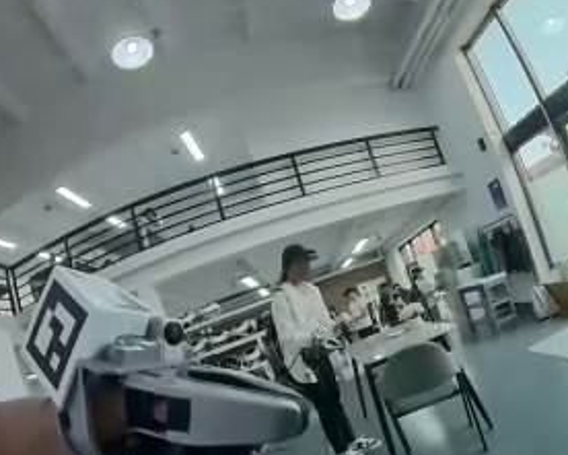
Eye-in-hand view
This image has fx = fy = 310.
**Checking: how far is the point at x=151, y=108 from my camera right now?**
About 5.49 meters

**Judging from the image, how far is the point at x=459, y=75 from the point at x=490, y=437?**
About 5.09 meters

**Determine whether the point at x=459, y=75 is positioned farther from the camera than the point at x=540, y=155.**
Yep

**How far away from the viewer does the point at x=527, y=258 sit?**
About 3.38 meters

**Given the point at x=505, y=316 and the point at x=202, y=377, return the one farther from the camera.**
The point at x=505, y=316

**Tell me how far into the scene the point at x=490, y=437 sits, measured from the camera.**
About 1.29 meters

**Estimate, in the real 3D scene, the distance from the point at x=202, y=377 to the point at x=505, y=316.**
About 4.52 meters

**Estimate the distance that separates the point at x=151, y=108 and the point at x=527, y=258.**
About 6.32 meters

